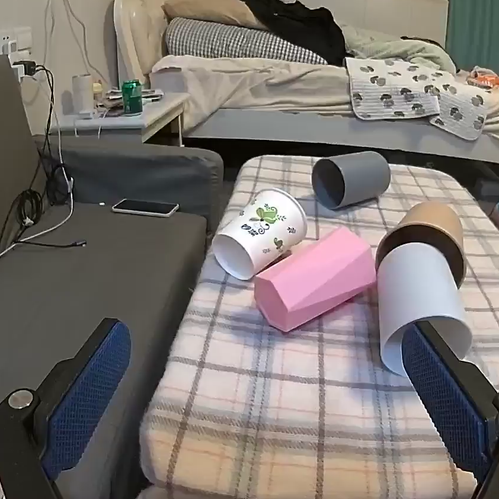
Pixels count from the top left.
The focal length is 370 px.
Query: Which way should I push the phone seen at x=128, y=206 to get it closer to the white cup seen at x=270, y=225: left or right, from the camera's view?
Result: Right.
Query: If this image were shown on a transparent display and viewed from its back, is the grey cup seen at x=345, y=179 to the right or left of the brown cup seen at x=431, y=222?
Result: Right.
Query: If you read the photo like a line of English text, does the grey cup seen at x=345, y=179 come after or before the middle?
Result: After.
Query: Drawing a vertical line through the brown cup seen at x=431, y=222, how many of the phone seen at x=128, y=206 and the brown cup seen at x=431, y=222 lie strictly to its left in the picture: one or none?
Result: One.
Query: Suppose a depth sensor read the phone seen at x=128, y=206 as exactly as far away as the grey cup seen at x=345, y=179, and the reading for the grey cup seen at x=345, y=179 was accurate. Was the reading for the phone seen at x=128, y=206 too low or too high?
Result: Too low.
